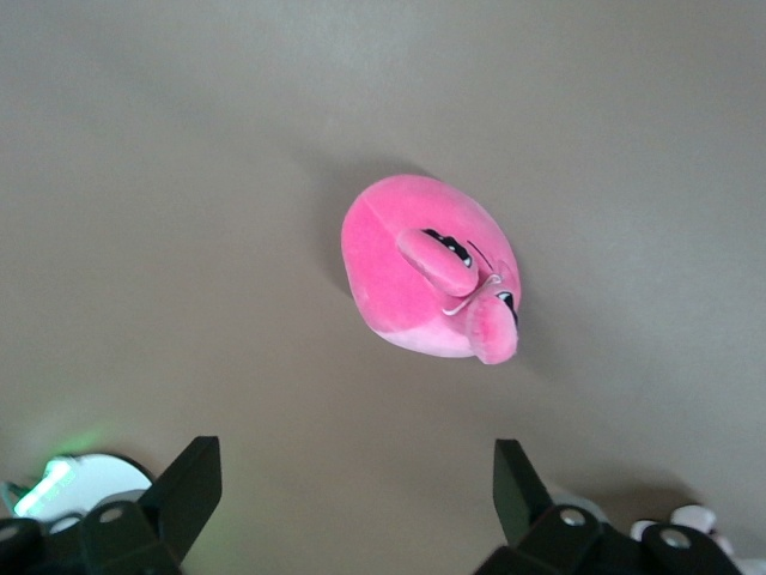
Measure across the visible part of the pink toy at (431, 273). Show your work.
Real size ≈ 14.3 cm
Edges: (419, 352), (445, 185)
Apparent size = √((445 − 419)² + (352 − 185)²) = 169 px
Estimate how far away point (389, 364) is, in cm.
52.6
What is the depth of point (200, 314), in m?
0.534
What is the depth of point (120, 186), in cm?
50.3
